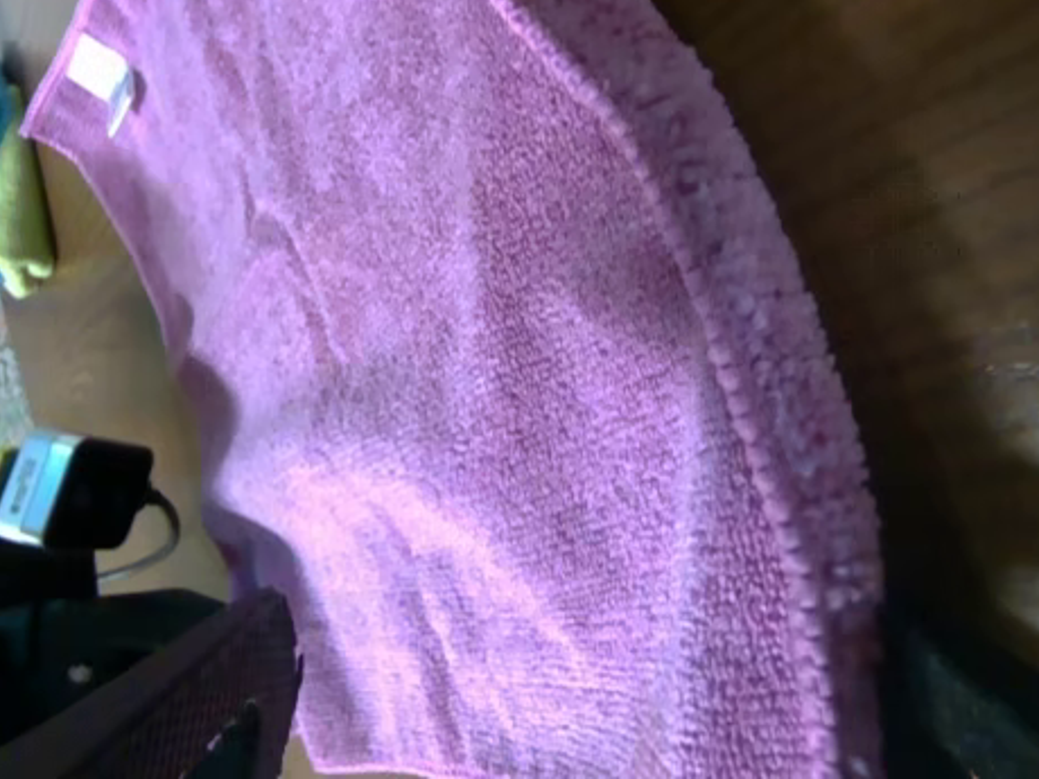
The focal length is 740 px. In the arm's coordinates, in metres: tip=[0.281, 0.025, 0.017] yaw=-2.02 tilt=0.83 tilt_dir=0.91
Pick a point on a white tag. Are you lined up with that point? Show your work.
White tag: pixel (98, 68)
Going straight down, the gripper lands at: (662, 576)
Error right in the image ≈ -0.285 m
Error up in the image ≈ 0.094 m
Image right, in the arm's axes = (cos(yaw), sin(yaw)) = (cos(-2.02), sin(-2.02)) = (-0.434, -0.901)
Image up, in the arm's axes = (-sin(yaw), cos(yaw)) = (0.901, -0.434)
Move = error right * image right + error up * image up = -0.285 * (-0.434, -0.901) + 0.094 * (0.901, -0.434) = (0.208, 0.216) m
Goal = tip + move = (0.281, 0.025) + (0.208, 0.216) = (0.489, 0.241) m
Length of the move = sqrt(0.208^2 + 0.216^2) = 0.300 m
Lined up (within 0.02 m)? 0.300 >= 0.02, so no
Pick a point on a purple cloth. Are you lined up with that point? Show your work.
Purple cloth: pixel (423, 179)
Going straight down, the gripper lands at: (662, 576)
Error right in the image ≈ -0.073 m
Error up in the image ≈ 0.056 m
Image right, in the arm's axes = (cos(yaw), sin(yaw)) = (cos(-2.02), sin(-2.02)) = (-0.434, -0.901)
Image up, in the arm's axes = (-sin(yaw), cos(yaw)) = (0.901, -0.434)
Move = error right * image right + error up * image up = -0.073 * (-0.434, -0.901) + 0.056 * (0.901, -0.434) = (0.082, 0.041) m
Goal = tip + move = (0.281, 0.025) + (0.082, 0.041) = (0.363, 0.066) m
Length of the move = sqrt(0.082^2 + 0.041^2) = 0.092 m
Lined up (within 0.02 m)? 0.092 >= 0.02, so no
